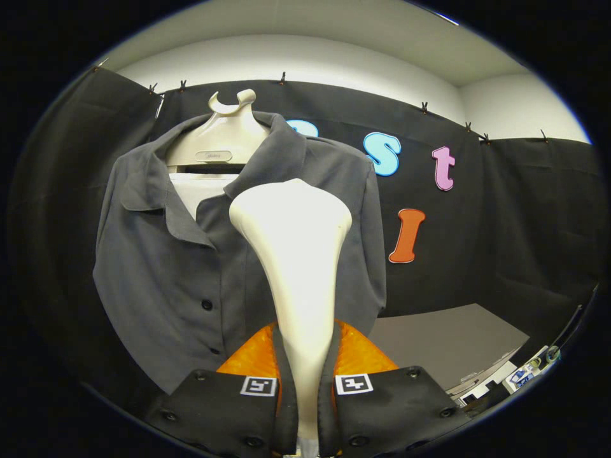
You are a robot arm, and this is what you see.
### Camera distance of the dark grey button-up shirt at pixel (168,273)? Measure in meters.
0.216

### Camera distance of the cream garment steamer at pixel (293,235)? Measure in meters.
0.129

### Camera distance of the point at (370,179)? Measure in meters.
0.243

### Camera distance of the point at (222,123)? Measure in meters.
0.231

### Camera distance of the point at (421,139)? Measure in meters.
0.874

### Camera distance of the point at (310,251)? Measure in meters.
0.127

